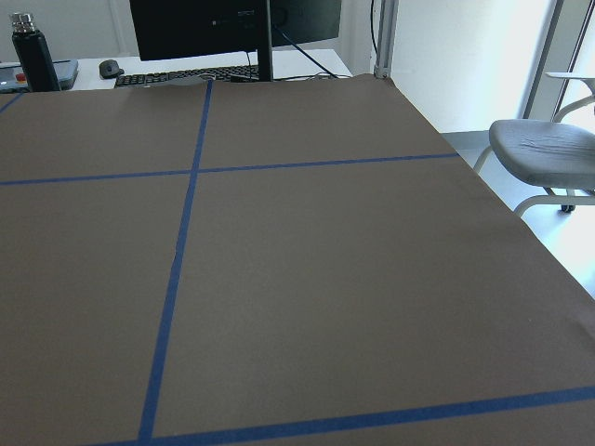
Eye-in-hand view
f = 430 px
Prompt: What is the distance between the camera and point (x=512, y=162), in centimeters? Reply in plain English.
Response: The range from the camera to point (x=512, y=162) is 140.6cm.

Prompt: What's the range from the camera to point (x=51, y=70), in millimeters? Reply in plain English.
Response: The z-distance from the camera to point (x=51, y=70) is 872mm.

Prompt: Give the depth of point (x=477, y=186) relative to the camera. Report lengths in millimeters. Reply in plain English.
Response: Point (x=477, y=186) sits 558mm from the camera.

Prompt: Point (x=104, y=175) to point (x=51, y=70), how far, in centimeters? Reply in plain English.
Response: The distance from point (x=104, y=175) to point (x=51, y=70) is 43.9cm.

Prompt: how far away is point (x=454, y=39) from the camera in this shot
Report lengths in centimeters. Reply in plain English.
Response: The depth of point (x=454, y=39) is 200.1cm.

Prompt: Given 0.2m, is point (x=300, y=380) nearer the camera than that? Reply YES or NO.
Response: NO

